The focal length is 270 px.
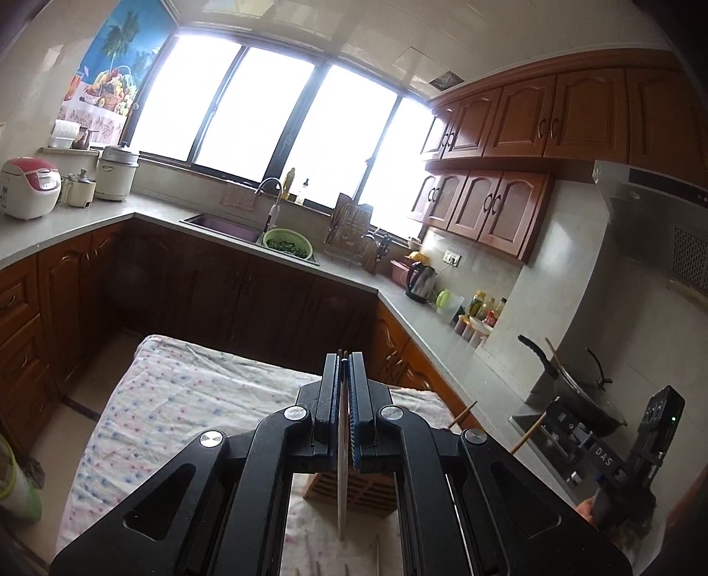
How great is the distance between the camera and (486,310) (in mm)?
1326

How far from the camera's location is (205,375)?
47.6 cm

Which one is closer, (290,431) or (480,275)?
(290,431)

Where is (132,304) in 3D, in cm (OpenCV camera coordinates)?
(-119.4, 7.6, 124.0)

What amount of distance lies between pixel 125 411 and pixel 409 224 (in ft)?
7.288

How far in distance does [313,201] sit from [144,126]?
1.579m

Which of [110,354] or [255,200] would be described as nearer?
[110,354]

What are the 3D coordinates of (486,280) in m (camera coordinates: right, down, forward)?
(0.856, -0.060, 1.450)

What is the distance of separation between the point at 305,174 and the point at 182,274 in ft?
3.574

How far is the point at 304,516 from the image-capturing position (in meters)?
0.286

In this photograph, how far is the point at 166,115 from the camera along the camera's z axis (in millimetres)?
1477

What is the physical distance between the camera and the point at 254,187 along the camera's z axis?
5.926 ft

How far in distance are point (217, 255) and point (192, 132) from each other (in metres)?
1.185

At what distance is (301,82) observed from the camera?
1636 millimetres

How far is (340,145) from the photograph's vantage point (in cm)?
188.8

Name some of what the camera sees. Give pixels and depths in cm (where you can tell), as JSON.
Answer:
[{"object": "cloth-covered table", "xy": [177, 399], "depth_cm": 38.8}, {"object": "wok", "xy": [580, 399]}, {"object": "slatted wooden utensil holder", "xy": [354, 494], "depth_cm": 30.5}]

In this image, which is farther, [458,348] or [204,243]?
[204,243]

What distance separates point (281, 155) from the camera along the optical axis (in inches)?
71.27
